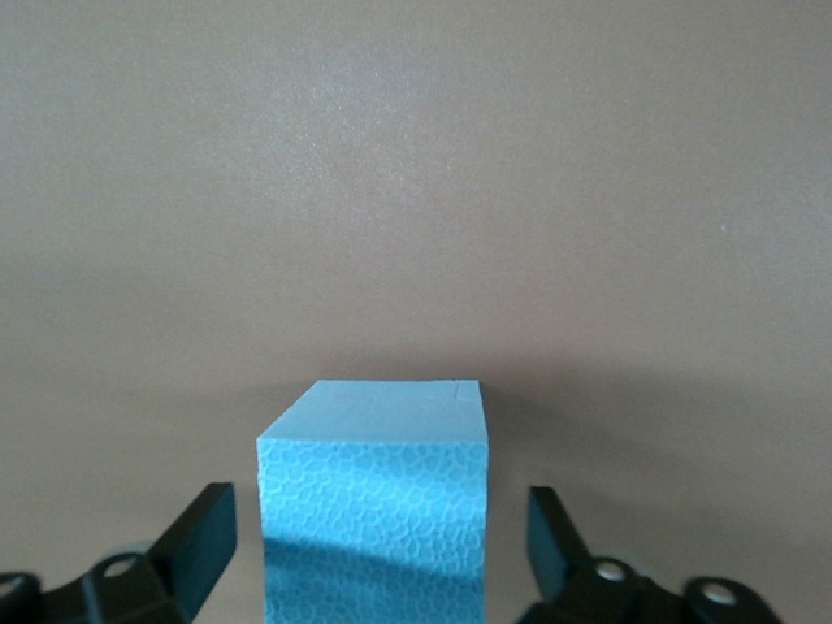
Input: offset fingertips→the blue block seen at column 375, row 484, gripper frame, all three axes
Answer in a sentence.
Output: Go 0.0 cm left, 2.3 cm up and 4.0 cm back.
